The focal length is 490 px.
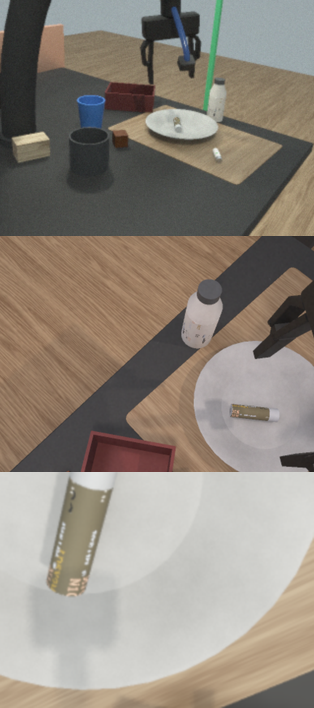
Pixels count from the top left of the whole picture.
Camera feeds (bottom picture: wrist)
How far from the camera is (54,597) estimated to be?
9.10 inches

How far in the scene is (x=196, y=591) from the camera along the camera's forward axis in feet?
0.726

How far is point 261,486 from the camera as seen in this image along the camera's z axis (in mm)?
194

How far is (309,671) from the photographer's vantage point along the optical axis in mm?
261

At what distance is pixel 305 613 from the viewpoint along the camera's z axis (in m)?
0.242

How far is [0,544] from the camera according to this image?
217 mm

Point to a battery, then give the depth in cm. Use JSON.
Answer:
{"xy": [82, 515], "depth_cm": 19.0}

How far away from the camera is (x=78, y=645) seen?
23.4 cm

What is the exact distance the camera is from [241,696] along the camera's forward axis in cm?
27.1
